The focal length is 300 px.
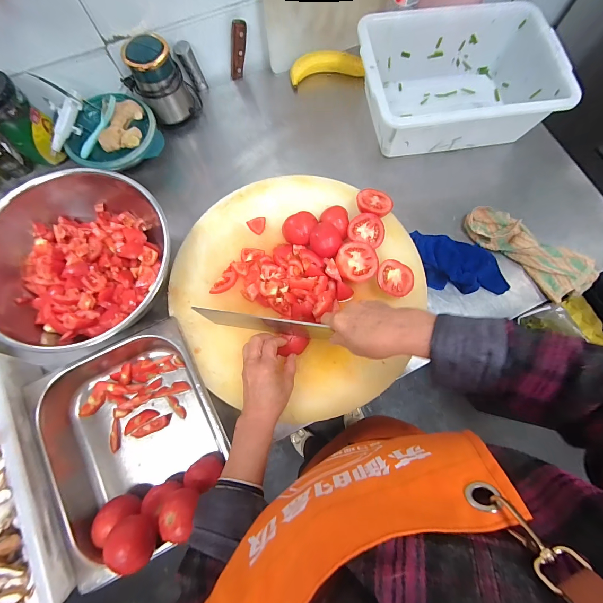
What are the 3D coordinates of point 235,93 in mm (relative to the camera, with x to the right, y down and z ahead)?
(-159, -506, 748)

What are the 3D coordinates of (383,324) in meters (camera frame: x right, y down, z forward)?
(0.092, 0.027, 0.331)

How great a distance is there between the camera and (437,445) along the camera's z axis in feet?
0.832

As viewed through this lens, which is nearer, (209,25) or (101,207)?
(101,207)

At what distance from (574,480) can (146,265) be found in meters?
0.627

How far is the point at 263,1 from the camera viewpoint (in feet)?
2.088

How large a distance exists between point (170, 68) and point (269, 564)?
810 mm

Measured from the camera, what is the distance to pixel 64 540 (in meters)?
0.445

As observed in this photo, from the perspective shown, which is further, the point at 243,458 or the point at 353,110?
the point at 353,110

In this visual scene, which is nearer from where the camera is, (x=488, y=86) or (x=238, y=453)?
(x=238, y=453)

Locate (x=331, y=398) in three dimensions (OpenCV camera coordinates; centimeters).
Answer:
(4.9, 15.8, 48.0)

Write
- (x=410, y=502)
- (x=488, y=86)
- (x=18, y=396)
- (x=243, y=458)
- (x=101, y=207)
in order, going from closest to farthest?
1. (x=410, y=502)
2. (x=243, y=458)
3. (x=18, y=396)
4. (x=101, y=207)
5. (x=488, y=86)

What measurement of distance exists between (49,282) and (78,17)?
475mm

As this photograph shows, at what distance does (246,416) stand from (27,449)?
347 mm

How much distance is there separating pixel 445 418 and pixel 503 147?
38.55 inches

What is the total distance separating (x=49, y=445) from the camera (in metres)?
0.504

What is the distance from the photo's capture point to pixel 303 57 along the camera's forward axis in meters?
0.724

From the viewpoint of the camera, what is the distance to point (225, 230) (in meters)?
0.569

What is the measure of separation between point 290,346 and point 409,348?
0.215 meters

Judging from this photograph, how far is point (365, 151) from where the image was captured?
0.701 meters

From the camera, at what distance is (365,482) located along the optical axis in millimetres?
237

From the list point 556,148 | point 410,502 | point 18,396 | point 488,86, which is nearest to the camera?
point 410,502

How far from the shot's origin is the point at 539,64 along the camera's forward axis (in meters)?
0.636
